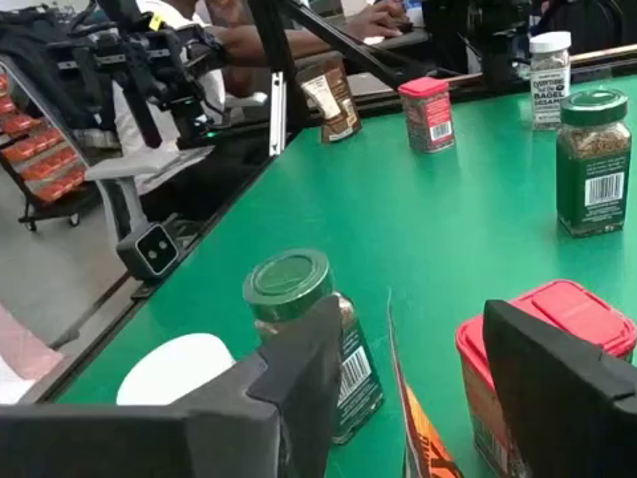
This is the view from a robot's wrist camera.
The green-lidded jar near x=595, y=134 on the left side of the tool? Answer yes or no.
Answer:
No
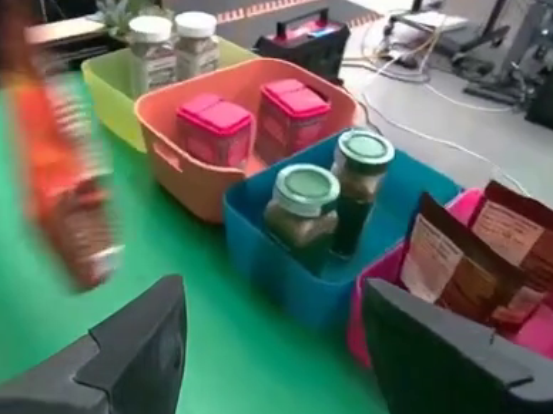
The jar near x=300, y=215 on the left side of the tool? Answer yes or no.
Answer:
No
